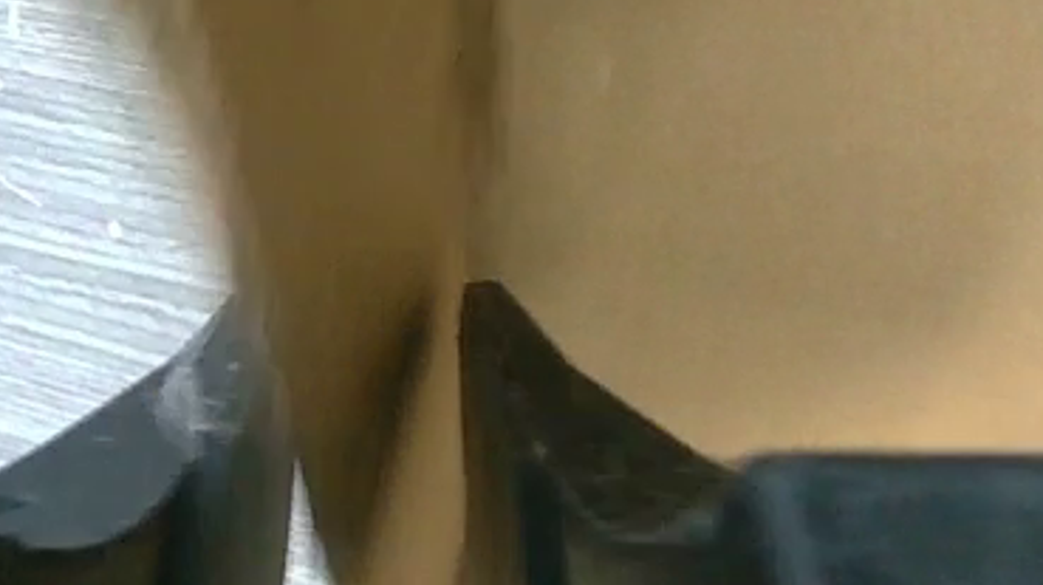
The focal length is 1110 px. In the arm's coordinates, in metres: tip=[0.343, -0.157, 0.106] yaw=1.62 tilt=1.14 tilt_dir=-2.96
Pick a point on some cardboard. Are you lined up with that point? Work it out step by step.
Cardboard: at (846, 74)
Where the gripper would land if lowered straight down: (493, 340)
Error right in the image ≈ 0.072 m
Error up in the image ≈ 0.047 m
Image right, in the arm's axes = (cos(yaw), sin(yaw)) = (cos(1.62), sin(1.62)) = (-0.049, 0.999)
Image up, in the arm's axes = (-sin(yaw), cos(yaw)) = (-0.999, -0.049)
Move = error right × image right + error up × image up = 0.072 × (-0.049, 0.999) + 0.047 × (-0.999, -0.049) = (-0.050, 0.070) m
Goal = tip + move = (0.343, -0.157) + (-0.050, 0.070) = (0.293, -0.087) m
Distance to move = √((-0.050)² + 0.070²) = 0.086 m
Lined up (within 0.02 m)? 0.086 ≥ 0.02, so no
